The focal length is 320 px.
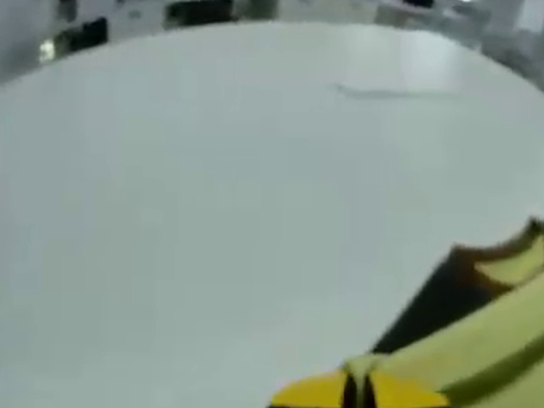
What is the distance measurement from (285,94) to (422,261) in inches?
11.80

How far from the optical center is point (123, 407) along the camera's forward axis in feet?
0.458

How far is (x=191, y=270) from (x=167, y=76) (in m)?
0.402

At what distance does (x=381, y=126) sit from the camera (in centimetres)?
36.5

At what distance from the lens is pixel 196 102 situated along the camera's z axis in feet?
1.333

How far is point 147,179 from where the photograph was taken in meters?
0.285

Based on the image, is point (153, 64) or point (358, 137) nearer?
point (358, 137)

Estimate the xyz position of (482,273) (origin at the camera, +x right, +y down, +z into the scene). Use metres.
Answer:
(0.152, 0.049, 0.195)

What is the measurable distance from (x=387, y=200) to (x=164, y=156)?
0.712 feet

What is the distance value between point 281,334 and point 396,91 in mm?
425

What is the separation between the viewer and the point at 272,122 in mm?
363

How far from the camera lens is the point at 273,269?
0.688 ft

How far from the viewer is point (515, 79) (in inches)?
27.34

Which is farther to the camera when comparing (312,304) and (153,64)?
(153,64)

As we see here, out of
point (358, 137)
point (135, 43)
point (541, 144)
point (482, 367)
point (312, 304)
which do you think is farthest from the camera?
point (135, 43)

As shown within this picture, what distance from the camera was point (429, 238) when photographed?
22.7 cm

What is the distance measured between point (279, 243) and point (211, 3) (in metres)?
3.140

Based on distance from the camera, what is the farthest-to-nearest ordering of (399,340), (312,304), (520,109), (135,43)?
(135,43), (520,109), (312,304), (399,340)

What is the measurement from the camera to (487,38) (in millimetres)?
2491

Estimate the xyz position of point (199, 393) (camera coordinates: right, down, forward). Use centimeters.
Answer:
(-4.5, 9.7, 14.8)

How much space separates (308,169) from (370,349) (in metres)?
0.174

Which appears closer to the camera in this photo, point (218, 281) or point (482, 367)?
point (482, 367)

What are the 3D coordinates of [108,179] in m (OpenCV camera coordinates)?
(-0.163, -0.027, 0.288)
